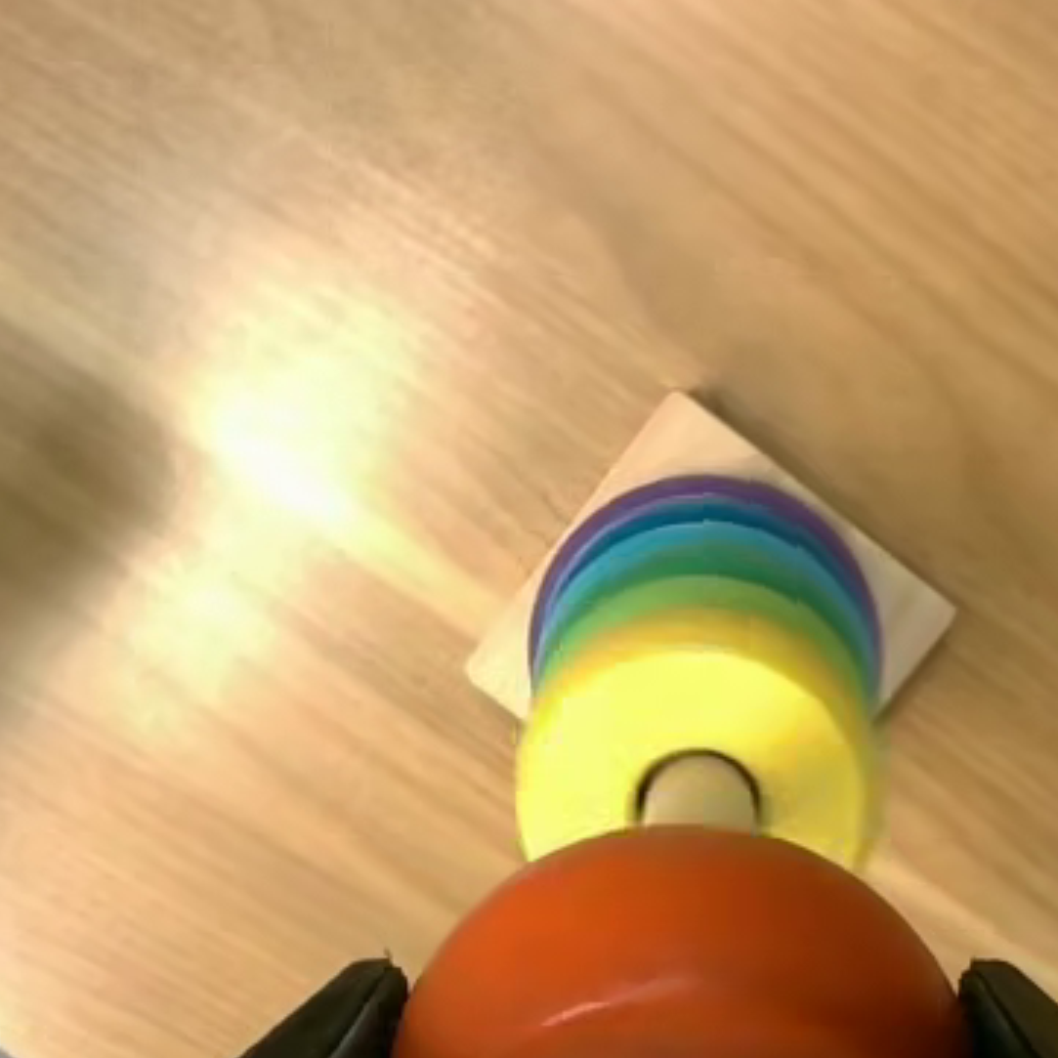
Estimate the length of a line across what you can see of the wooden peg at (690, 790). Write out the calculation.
Physical size ≈ 1.5 cm
Endpoints: (642, 787), (759, 795)
Size in pixels = √((759 − 642)² + (795 − 787)²) = 117 px
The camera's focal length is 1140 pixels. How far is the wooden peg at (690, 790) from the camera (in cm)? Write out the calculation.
Distance from the camera = focal length × physical size ÷ size in pixels = 1140 × 1.5 ÷ 117 = 14.6 cm
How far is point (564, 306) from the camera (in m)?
0.273
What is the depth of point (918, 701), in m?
0.287
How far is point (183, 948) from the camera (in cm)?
30.4
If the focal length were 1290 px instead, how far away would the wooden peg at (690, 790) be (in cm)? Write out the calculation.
Distance from the camera = focal length × physical size ÷ size in pixels = 1290 × 1.5 ÷ 117 = 16.5 cm
